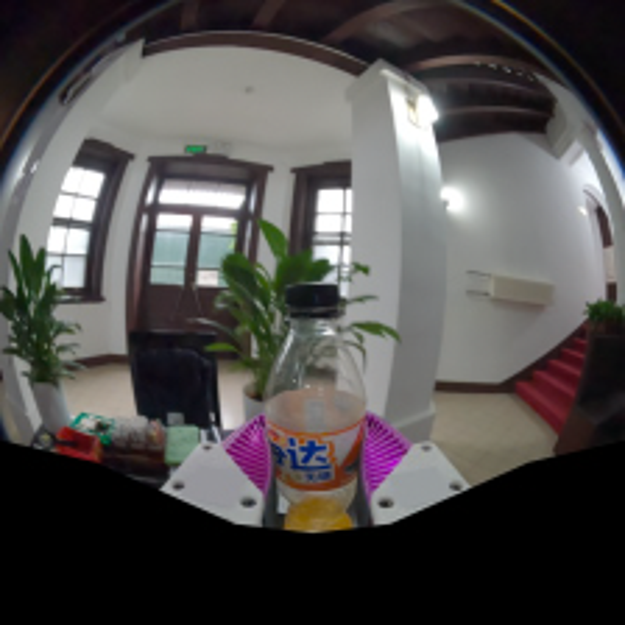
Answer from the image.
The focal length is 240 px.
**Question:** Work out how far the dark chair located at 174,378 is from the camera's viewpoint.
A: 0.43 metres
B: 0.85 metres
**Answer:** B

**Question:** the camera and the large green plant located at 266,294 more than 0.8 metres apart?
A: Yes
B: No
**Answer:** B

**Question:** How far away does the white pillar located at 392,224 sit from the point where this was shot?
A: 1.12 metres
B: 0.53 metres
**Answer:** A

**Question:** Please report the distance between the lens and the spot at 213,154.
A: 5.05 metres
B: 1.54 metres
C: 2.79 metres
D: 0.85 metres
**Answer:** C

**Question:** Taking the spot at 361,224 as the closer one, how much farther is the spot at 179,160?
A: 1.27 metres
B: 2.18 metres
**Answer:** A

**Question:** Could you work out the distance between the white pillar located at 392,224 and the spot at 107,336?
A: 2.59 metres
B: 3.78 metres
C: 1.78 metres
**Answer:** B

